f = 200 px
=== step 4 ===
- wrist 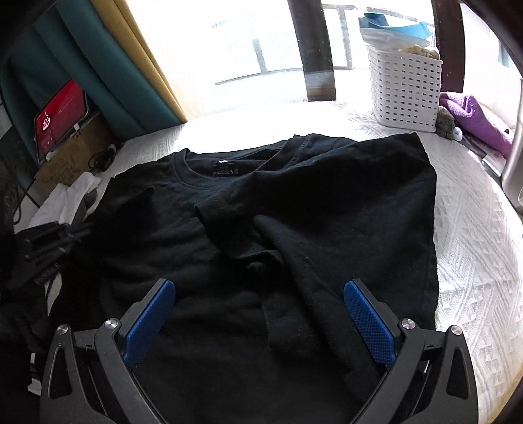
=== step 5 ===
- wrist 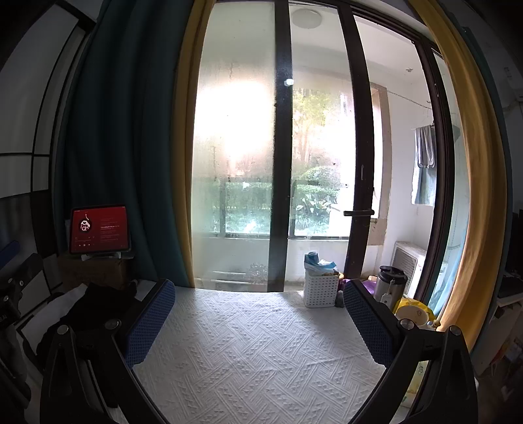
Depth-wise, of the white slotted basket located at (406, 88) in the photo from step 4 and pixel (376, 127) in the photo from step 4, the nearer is the white slotted basket located at (406, 88) in the photo from step 4.
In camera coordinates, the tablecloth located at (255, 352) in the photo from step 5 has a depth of 15.7 inches.
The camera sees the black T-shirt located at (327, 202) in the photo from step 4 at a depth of 5.8 inches.
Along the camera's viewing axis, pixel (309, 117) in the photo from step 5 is 24.9 inches out.
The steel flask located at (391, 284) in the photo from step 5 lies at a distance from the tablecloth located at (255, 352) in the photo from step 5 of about 14.3 inches.
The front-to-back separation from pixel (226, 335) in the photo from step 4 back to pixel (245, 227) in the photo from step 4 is 1.6 inches.
